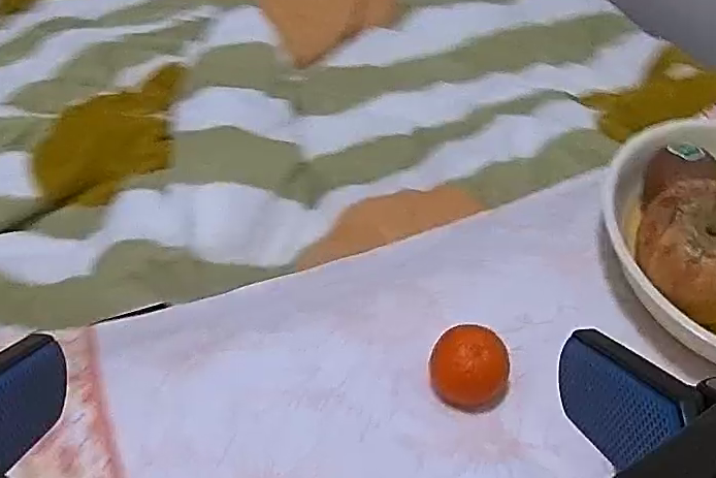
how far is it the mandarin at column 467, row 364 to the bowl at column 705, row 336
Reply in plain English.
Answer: ~11.5cm
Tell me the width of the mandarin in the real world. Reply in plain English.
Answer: Looks like 3.7cm.
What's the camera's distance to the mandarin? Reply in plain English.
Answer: Maybe 32.3cm.
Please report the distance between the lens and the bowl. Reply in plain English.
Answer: It's roughly 31.9cm from the lens.
